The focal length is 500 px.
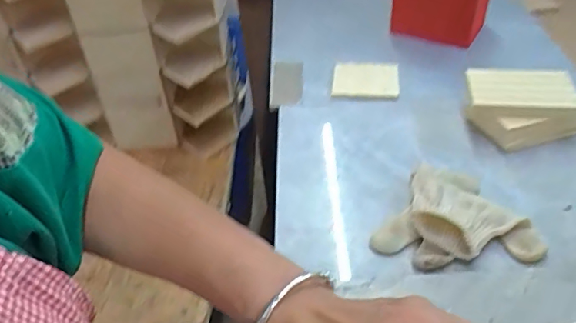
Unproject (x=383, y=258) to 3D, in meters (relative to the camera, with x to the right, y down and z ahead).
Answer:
(0.084, 0.084, 0.433)

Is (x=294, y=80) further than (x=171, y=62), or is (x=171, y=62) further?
(x=171, y=62)

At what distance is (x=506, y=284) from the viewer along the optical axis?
1.303ft

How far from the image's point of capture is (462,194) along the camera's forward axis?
0.468 m

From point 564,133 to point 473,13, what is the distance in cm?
25.2

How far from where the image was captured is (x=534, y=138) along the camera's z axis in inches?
21.14

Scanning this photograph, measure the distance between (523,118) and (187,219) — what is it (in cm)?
38.0

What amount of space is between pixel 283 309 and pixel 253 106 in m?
0.964

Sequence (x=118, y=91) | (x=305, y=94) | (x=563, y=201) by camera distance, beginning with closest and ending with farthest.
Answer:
(x=563, y=201)
(x=305, y=94)
(x=118, y=91)

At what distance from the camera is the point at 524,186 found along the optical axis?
0.497 m

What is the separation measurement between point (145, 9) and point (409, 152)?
1.674 feet

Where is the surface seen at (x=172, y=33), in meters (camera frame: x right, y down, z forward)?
(-0.190, -0.210, 0.812)

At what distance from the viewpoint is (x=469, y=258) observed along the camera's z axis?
16.34 inches

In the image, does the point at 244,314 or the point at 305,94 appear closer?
the point at 244,314

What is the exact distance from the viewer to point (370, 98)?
0.620 metres

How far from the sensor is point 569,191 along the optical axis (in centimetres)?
48.0

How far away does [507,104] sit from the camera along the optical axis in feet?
1.732

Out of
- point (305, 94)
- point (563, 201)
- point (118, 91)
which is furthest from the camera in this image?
point (118, 91)

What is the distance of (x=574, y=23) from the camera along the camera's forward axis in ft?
2.462

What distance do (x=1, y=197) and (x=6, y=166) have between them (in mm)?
17

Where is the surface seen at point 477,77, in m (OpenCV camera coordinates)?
(0.215, -0.095, 0.561)

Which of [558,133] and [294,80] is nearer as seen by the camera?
[558,133]

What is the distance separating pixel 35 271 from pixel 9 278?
0.014 meters
